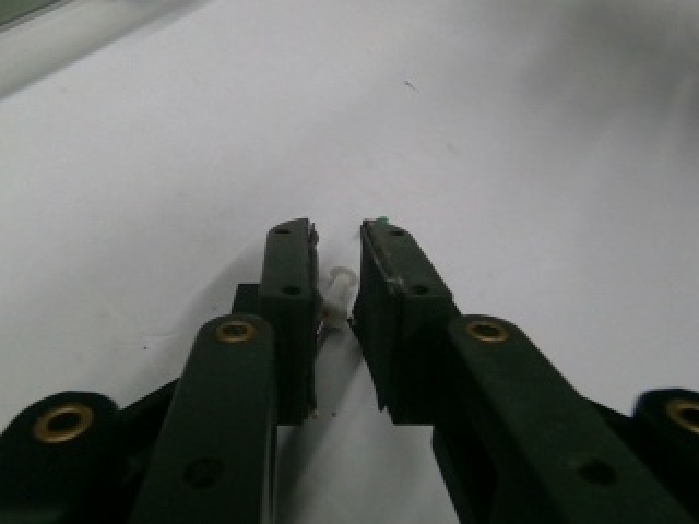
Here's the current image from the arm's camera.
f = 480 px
sensor-to-pixel (304,302) distance: 7 centimetres.
sensor-to-pixel (29,160) distance: 11 centimetres.
which nearer pixel (490,326) vs pixel (186,282): Pixel (490,326).
camera depth of pixel (105,228): 11 centimetres.
pixel (276,64) vs pixel (92,380) farther: Pixel (276,64).
est. distance pixel (186,282) to pixel (490,326): 7 centimetres.
